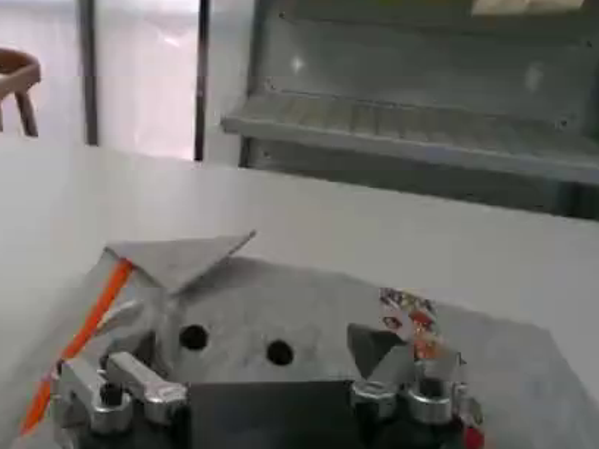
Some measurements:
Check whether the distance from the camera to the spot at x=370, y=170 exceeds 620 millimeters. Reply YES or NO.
YES
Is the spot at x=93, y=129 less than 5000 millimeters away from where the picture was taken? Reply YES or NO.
YES
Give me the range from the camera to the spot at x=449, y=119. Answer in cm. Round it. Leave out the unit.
131
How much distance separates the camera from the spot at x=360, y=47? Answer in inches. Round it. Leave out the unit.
55
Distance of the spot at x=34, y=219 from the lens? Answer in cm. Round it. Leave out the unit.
41
